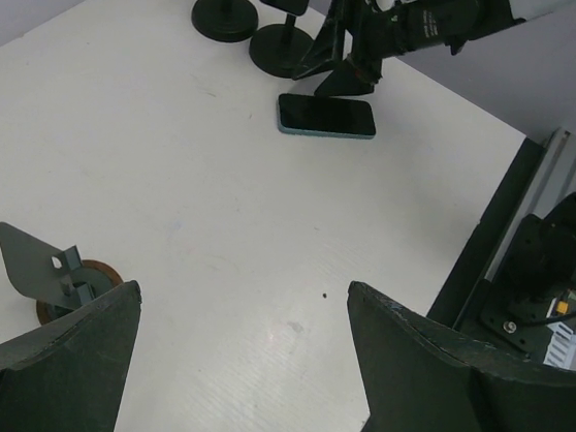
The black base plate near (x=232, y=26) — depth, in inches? Approximately 25.6 inches.
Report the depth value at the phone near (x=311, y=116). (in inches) Approximately 23.3 inches.
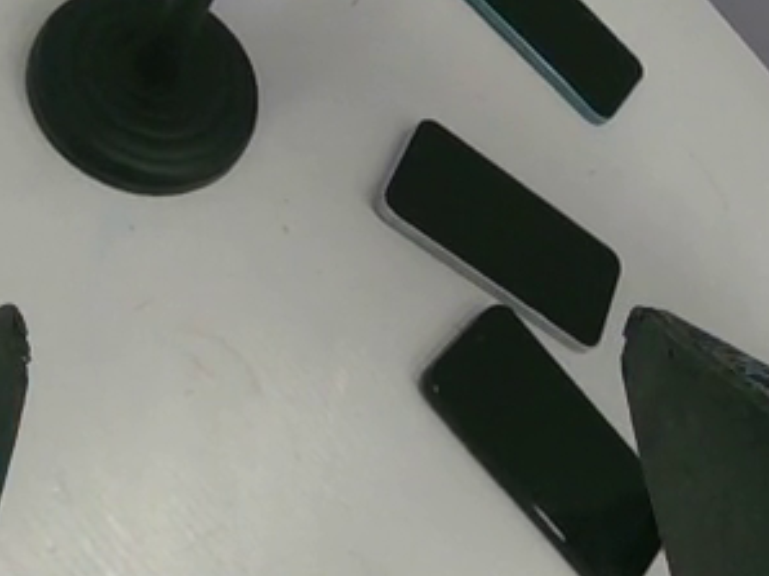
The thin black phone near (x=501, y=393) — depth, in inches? Approximately 19.9 inches.
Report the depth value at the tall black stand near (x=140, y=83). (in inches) Approximately 18.7 inches.
